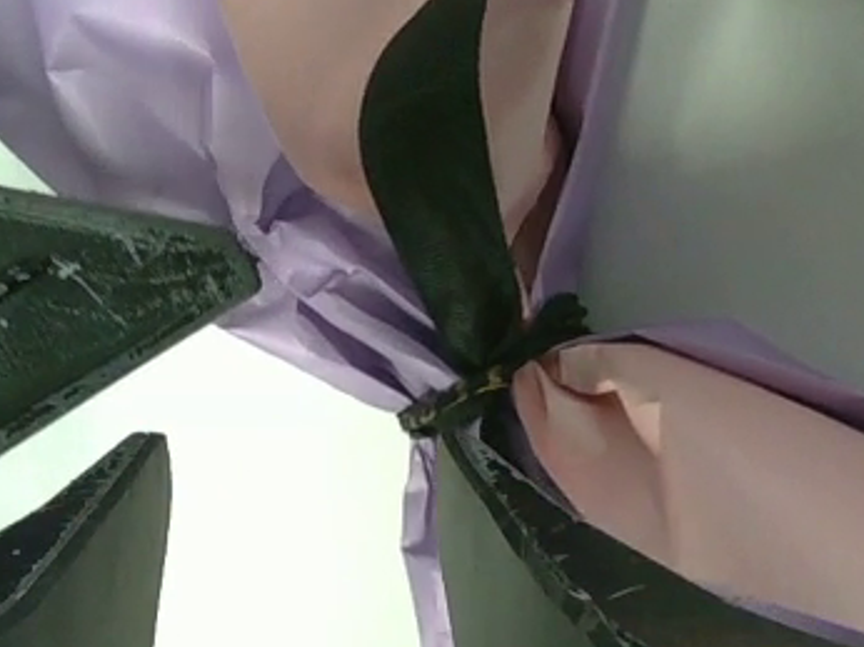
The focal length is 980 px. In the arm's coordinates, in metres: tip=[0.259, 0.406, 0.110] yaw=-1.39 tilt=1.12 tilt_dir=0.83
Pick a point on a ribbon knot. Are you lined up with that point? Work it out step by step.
Ribbon knot: at (490, 385)
Going straight down, the gripper lands at: (490, 426)
Gap right in the image ≈ -0.001 m
Gap up in the image ≈ 0.007 m
Image right, in the arm's axes = (cos(yaw), sin(yaw)) = (cos(-1.39), sin(-1.39)) = (0.180, -0.984)
Image up, in the arm's axes = (-sin(yaw), cos(yaw)) = (0.984, 0.180)
Move = gap right × image right + gap up × image up = -0.001 × (0.180, -0.984) + 0.007 × (0.984, 0.180) = (0.007, 0.002) m
New position = tip + move = (0.259, 0.406) + (0.007, 0.002) = (0.266, 0.408) m
Length of the move = √(0.007² + 0.002²) = 0.007 m
Lined up (within 0.02 m)? 0.007 < 0.02, so yes
